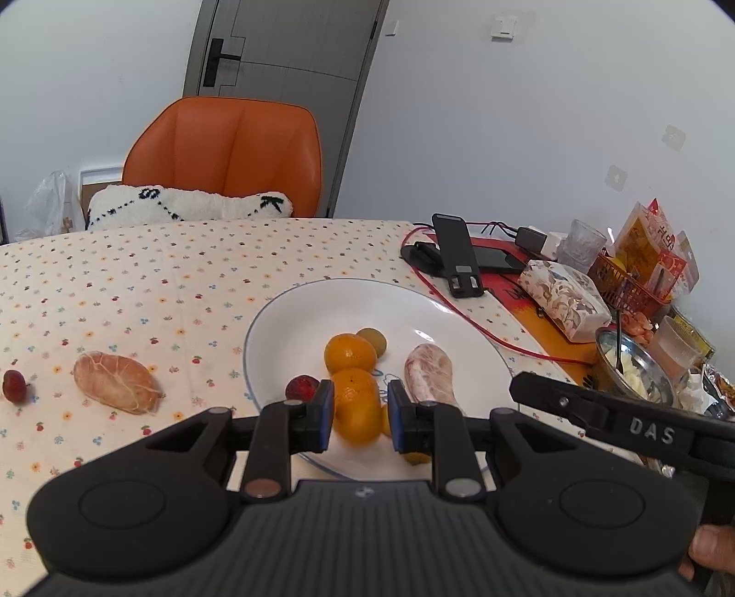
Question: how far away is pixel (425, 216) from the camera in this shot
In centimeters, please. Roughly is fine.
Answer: ~128 cm.

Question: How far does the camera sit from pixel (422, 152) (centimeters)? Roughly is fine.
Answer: ~123 cm.

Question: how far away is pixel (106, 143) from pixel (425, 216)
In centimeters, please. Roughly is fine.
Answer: ~147 cm.

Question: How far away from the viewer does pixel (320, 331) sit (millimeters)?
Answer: ~286 mm.

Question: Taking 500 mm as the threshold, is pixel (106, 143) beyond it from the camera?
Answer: Yes.

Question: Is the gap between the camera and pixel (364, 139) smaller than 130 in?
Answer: Yes.

